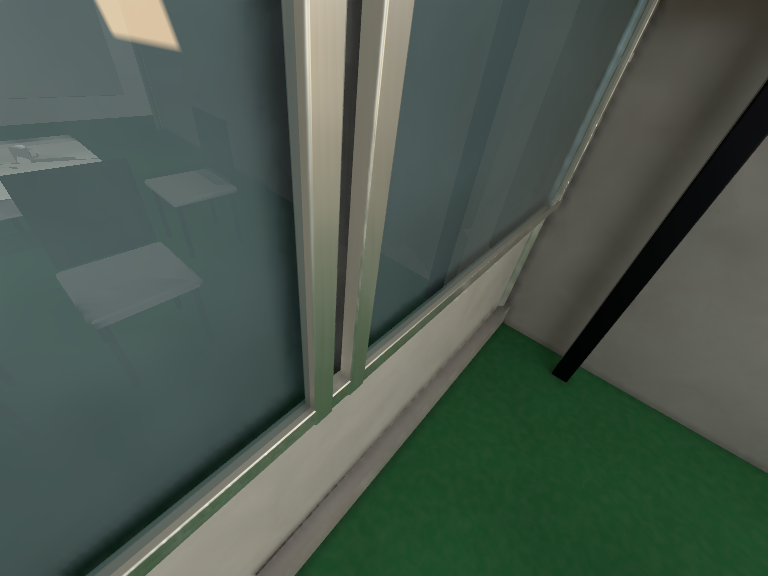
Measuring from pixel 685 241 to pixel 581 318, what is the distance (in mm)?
661

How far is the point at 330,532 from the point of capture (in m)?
1.296

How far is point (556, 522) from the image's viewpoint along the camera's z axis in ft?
4.663

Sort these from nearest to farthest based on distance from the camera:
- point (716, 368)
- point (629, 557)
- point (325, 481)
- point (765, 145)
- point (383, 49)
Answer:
point (383, 49)
point (325, 481)
point (765, 145)
point (629, 557)
point (716, 368)

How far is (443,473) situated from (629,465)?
99.6cm

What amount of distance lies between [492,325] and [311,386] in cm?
171.1

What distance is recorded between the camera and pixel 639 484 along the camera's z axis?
1594mm

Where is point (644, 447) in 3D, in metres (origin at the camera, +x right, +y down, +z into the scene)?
(1.416, 0.867, 1.752)

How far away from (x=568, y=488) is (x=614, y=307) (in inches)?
36.08

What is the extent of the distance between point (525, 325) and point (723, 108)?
1.446 metres

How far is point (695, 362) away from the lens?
1.719 metres

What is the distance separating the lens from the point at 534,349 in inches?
87.51

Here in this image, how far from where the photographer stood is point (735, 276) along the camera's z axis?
4.840 ft

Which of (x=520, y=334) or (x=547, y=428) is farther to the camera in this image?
(x=520, y=334)

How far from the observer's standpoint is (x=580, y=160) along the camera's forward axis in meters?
1.621

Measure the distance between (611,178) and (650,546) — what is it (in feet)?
5.514

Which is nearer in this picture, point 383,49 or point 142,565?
point 383,49

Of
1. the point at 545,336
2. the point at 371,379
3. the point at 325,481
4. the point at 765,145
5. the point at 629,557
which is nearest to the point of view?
the point at 371,379

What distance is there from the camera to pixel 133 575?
1.474 feet

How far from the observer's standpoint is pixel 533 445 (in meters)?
1.684

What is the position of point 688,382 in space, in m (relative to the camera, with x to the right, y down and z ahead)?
(1.682, 0.522, 1.781)

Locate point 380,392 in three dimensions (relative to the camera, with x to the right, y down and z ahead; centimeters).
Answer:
(-1.2, 37.1, 114.4)

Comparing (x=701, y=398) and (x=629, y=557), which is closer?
(x=629, y=557)
